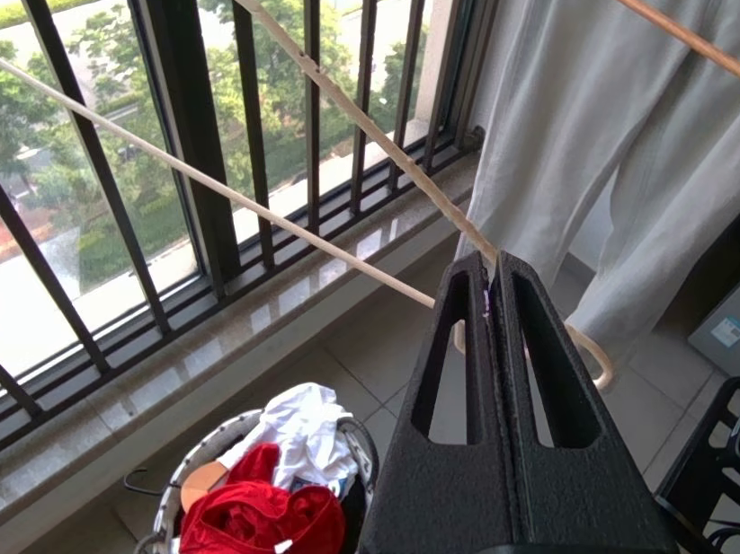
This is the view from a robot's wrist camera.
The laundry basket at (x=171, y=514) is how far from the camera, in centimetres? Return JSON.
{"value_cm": 104.4}
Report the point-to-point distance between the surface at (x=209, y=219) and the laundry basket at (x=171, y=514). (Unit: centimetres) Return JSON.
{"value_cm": 53.5}
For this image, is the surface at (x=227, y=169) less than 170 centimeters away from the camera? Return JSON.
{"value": true}
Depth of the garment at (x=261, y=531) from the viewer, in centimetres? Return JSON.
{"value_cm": 94.2}
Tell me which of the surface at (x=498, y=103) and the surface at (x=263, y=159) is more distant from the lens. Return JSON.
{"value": "surface at (x=263, y=159)"}
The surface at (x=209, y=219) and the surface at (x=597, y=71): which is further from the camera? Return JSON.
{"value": "surface at (x=209, y=219)"}
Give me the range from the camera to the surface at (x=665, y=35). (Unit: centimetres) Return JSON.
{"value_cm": 66.2}
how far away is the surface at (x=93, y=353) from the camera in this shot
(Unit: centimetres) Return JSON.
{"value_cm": 113.4}
